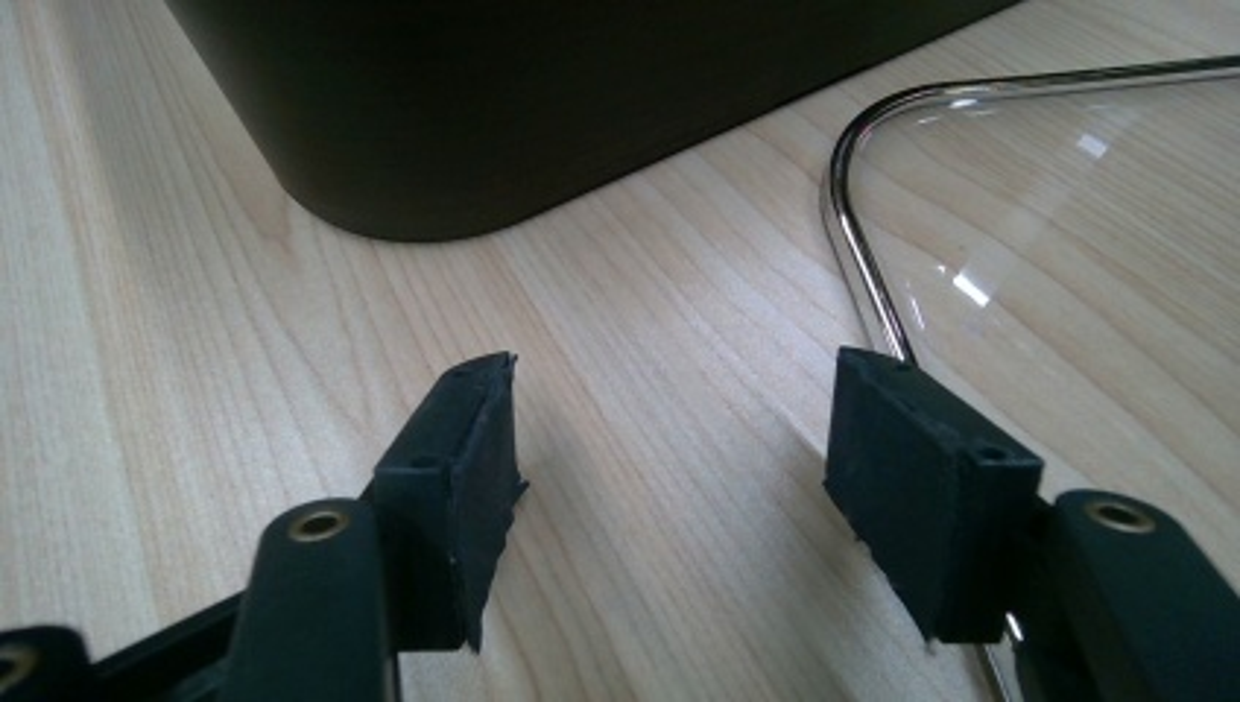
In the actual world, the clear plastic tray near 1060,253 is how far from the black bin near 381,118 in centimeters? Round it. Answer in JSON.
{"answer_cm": 13}

